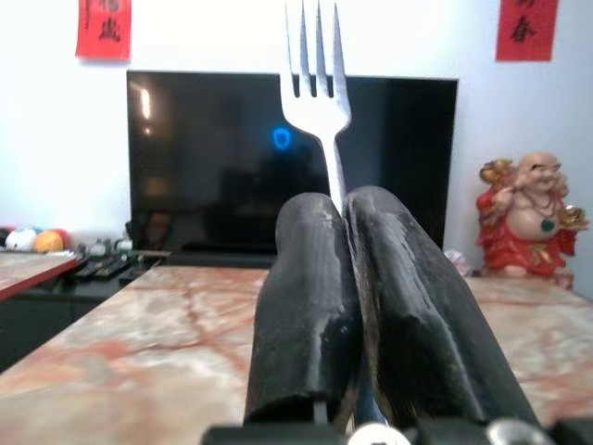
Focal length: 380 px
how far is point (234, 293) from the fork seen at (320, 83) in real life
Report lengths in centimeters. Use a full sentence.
The distance separating the fork seen at (320, 83) and point (234, 293) is roughly 60.0 cm.

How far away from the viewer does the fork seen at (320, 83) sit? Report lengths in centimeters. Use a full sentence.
The depth of the fork seen at (320, 83) is 12.0 cm.

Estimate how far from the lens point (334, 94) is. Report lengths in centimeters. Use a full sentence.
The camera depth at point (334, 94) is 11.9 cm.

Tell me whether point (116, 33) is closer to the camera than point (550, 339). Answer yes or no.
No

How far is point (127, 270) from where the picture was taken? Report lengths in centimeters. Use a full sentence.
In this image, the depth of point (127, 270) is roughly 125.8 cm.

